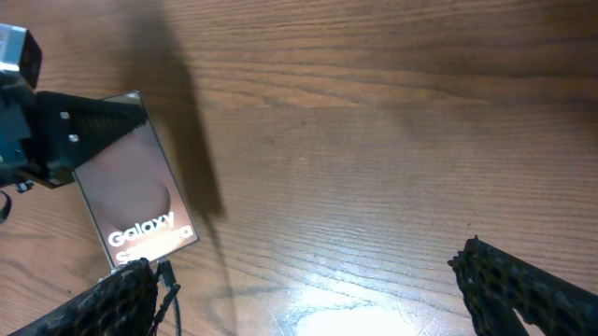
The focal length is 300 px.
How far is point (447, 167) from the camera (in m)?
0.256
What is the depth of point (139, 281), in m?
0.087
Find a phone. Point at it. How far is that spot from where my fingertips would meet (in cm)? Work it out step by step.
Where the fingertips would meet: at (295, 277), depth ≈ 9.5 cm
Phone: at (142, 218), depth ≈ 27.9 cm
Ahead = object depth - fingertip depth = 27.9 - 9.5 = 18.4 cm
Right of the fingertips ≈ -14.2 cm
Down from the fingertips ≈ 1.4 cm
Total distance = √(ahead² + right² + down²) = √(18.4² + (-14.2)² + 1.4²) = 23.3 cm
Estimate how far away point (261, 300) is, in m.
0.308
